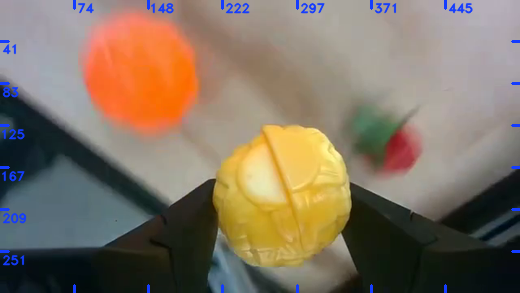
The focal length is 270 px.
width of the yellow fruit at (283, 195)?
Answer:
0.046m
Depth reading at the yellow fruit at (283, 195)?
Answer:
Roughly 0.078m from the viewpoint.
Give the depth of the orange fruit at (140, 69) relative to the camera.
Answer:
Approximately 0.118m.
